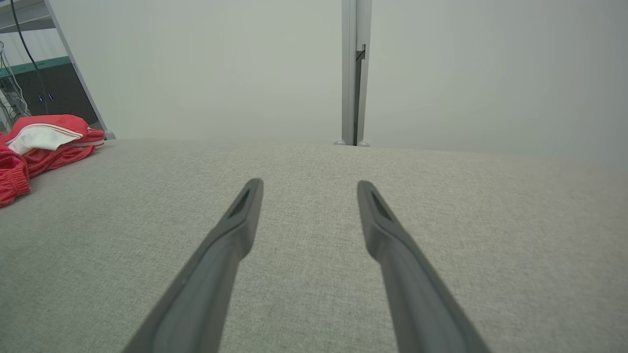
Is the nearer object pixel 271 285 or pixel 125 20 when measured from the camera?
pixel 271 285

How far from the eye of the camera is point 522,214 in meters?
0.246

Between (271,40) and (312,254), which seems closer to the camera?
(312,254)

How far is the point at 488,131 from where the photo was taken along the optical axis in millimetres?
605

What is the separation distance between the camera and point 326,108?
68.8 centimetres

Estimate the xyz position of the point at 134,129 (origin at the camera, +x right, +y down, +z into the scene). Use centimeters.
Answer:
(-70.6, -17.9, 92.9)

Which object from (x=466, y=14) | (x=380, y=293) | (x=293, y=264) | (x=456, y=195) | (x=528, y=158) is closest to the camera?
(x=380, y=293)

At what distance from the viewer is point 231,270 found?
0.072 meters

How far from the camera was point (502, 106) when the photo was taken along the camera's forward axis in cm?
56.8

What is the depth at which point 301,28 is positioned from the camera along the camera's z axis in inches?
23.57

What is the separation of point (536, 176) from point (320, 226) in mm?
304

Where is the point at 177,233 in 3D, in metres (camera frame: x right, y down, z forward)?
(-0.141, 0.062, 0.246)

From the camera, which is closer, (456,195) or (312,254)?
(312,254)

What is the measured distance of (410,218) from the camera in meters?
0.247

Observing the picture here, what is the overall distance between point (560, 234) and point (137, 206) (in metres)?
0.459

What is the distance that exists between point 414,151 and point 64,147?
24.79 inches

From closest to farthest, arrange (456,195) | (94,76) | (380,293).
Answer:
(380,293), (456,195), (94,76)

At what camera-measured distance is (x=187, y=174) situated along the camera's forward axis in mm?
352

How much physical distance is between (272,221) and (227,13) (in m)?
0.636

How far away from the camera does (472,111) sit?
59.3cm

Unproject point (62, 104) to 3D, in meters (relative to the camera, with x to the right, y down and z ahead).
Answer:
(-1.708, -0.479, 1.545)

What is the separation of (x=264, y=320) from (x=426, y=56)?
62.6cm

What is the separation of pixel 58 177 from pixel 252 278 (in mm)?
423
